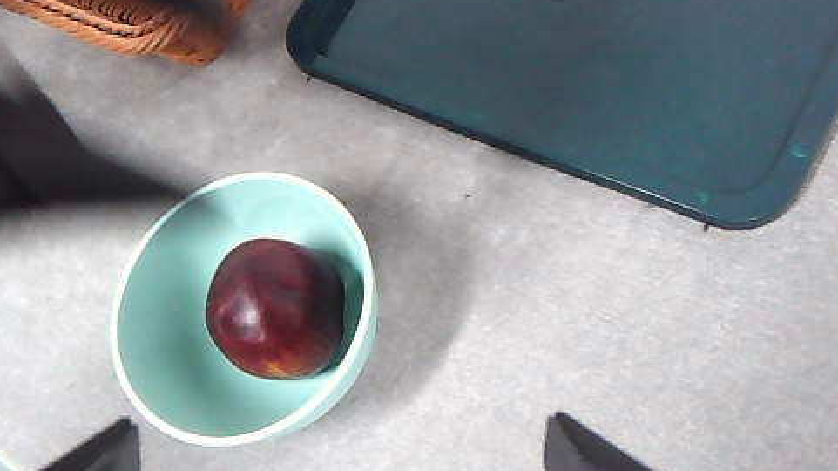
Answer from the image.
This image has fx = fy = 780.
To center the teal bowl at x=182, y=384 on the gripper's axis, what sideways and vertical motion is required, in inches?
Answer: left: 2.7, then down: 4.0
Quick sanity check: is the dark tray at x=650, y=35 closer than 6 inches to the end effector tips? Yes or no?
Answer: No.
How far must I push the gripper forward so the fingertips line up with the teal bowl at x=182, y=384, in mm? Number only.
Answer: 189
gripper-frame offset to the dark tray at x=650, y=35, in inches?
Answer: right: 5.7, then up: 1.3, then forward: 10.8
